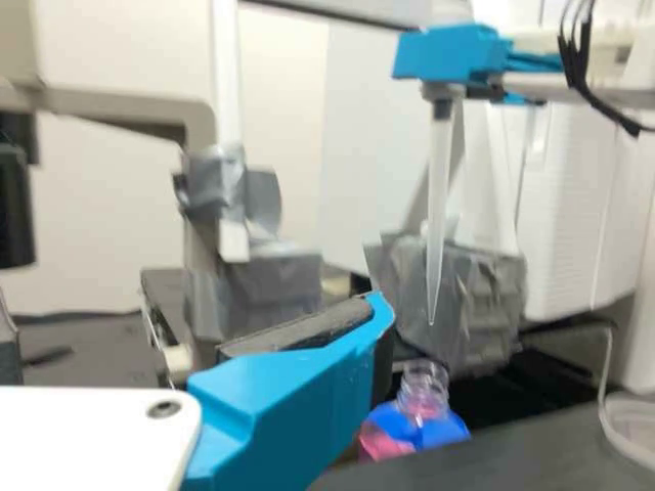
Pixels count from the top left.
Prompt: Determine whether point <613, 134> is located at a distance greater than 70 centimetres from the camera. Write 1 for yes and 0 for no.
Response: 0

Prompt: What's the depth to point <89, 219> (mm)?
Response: Point <89, 219> sits about 1027 millimetres away.

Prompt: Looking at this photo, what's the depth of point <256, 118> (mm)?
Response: Depth: 1118 millimetres.

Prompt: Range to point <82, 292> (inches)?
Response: That's 41.1 inches.

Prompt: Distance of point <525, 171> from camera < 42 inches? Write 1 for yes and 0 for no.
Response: 1

